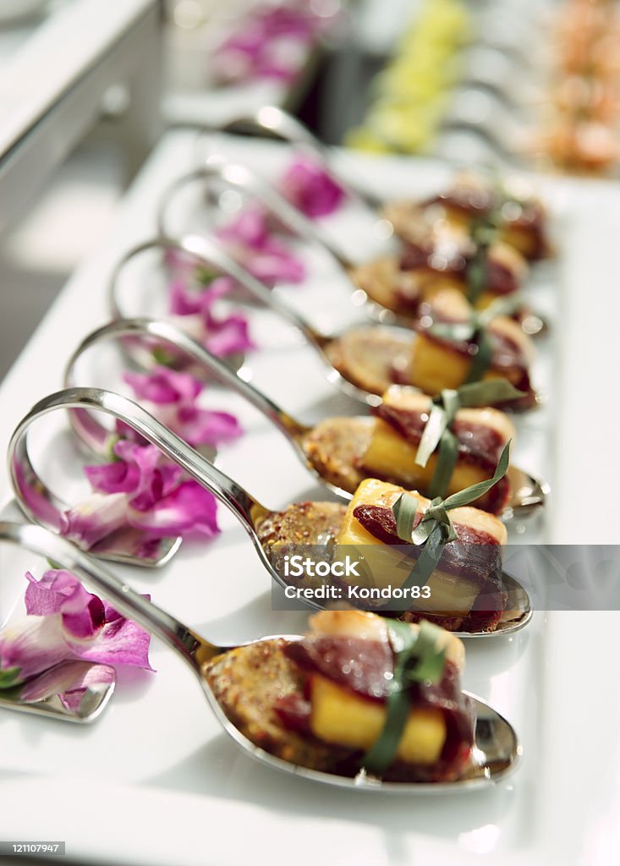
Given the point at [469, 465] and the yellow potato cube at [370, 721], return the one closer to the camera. yellow potato cube at [370, 721]
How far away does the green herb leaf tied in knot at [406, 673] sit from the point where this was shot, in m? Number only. 0.298
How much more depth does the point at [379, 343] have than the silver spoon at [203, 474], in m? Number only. 0.091
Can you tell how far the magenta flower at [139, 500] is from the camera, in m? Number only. 0.354
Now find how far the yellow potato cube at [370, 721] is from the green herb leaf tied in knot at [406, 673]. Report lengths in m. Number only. 0.012
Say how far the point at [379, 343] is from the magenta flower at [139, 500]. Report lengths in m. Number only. 0.108
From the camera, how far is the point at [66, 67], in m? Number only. 0.418
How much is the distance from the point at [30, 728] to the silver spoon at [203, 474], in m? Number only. 0.069
